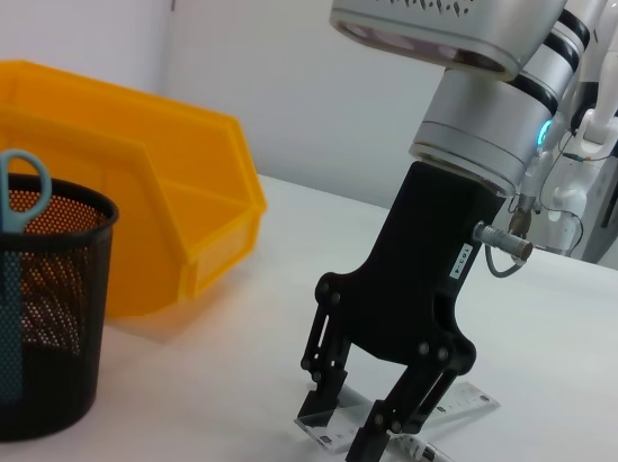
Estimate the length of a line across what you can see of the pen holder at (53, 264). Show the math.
Real size ≈ 12.6 cm
Opposite edges: (32, 437), (64, 182)
Apparent size = √((64 − 32)² + (437 − 182)²) = 257 px
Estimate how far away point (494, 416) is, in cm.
43.4
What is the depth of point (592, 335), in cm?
59.7
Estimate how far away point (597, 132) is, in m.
1.802
